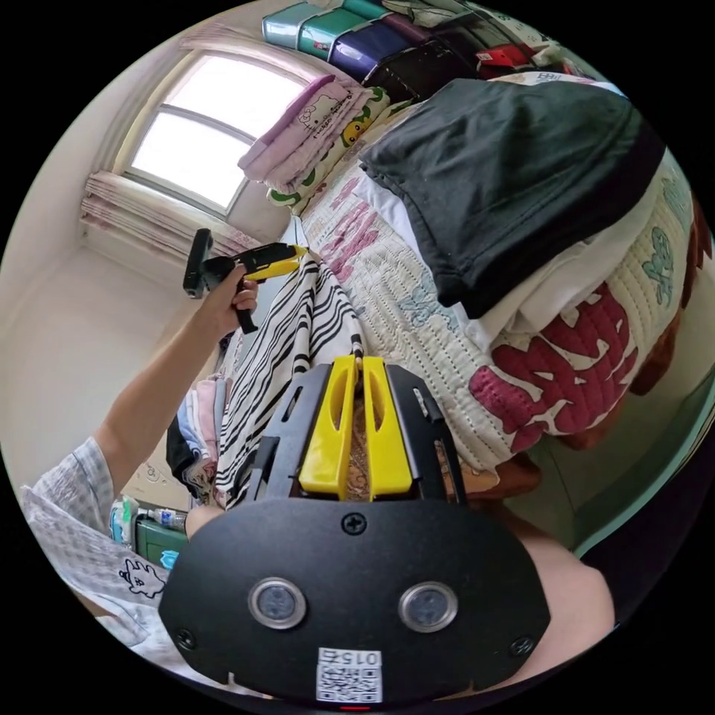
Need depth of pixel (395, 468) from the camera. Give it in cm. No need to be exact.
about 6 centimeters

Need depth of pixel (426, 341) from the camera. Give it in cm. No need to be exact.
about 18 centimeters

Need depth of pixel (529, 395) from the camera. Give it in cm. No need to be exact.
about 11 centimeters

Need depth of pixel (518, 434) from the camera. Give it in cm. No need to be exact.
about 12 centimeters

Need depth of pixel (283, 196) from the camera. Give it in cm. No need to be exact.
about 101 centimeters

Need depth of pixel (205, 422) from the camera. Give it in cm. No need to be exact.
about 66 centimeters

